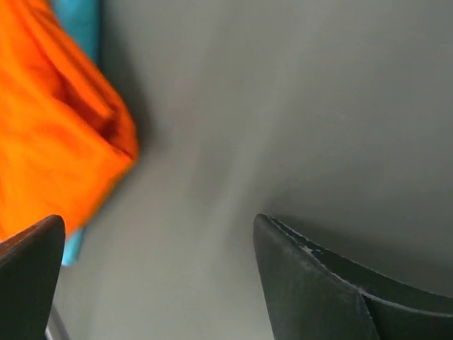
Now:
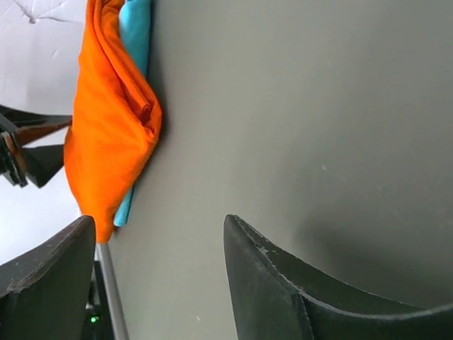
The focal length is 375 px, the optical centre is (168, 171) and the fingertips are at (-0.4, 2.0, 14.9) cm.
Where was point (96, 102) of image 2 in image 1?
[21, 106]
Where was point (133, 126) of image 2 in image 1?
[90, 144]
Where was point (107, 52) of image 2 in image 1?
[36, 32]
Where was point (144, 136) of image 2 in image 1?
[112, 158]
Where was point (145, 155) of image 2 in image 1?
[111, 185]
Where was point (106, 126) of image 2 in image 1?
[41, 142]
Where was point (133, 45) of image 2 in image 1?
[74, 21]
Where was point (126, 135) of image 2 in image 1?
[78, 156]
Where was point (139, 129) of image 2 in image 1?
[102, 148]
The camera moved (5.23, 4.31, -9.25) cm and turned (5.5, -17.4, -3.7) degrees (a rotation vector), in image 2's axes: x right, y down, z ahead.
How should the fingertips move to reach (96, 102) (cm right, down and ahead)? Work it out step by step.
Match in image 1: (21, 106)
Lens distortion: small
Corrected for the turn = (21, 106) rotated by (-5.5, 17.4, 3.7) degrees = (146, 141)
Shift in x = 146 - 96 = 50 px
Pixels from centre = 146 - 168 = -22 px
Depth = (focal length · move right - pixels from centre · move ahead) / shift = (375 · 5.23 - (-22) · (-9.25)) / 50 = (1961.25 - 203.5) / 50 = 1757.75 / 50 = 35.2 cm
Right of the camera = (x - centre x) · depth / focal length = (96 - 168) · 35.2 / 375 = -6.8 cm
Down from the camera = (y - centre y) · depth / focal length = (102 - 171) · 35.2 / 375 = -6.5 cm
From the fingertips = (right, down, depth) - fingertips = (-6.8, -6.5, 35.2) - (-0.4, 2.0, 14.9) = (-6.4, -8.5, 20.3) cm
Between the fingers? no
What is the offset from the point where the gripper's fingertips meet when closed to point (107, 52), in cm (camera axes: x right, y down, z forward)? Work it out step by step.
Match in image 1: (36, 32)
Lens distortion: small
Corrected for the turn = (36, 32) rotated by (-5.5, 17.4, 3.7) degrees = (164, 74)
Shift in x = 164 - 107 = 57 px
Pixels from centre = 164 - 168 = -4 px
Depth = (focal length · move right - pixels from centre · move ahead) / shift = (375 · 5.23 - (-4) · (-9.25)) / 57 = (1961.25 - 37) / 57 = 1924.25 / 57 = 33.8 cm
Right of the camera = (x - centre x) · depth / focal length = (107 - 168) · 33.8 / 375 = -5.5 cm
Down from the camera = (y - centre y) · depth / focal length = (52 - 171) · 33.8 / 375 = -10.7 cm
From the fingertips = (right, down, depth) - fingertips = (-5.5, -10.7, 33.8) - (-0.4, 2.0, 14.9) = (-5.1, -12.7, 18.9) cm
Between the fingers? no
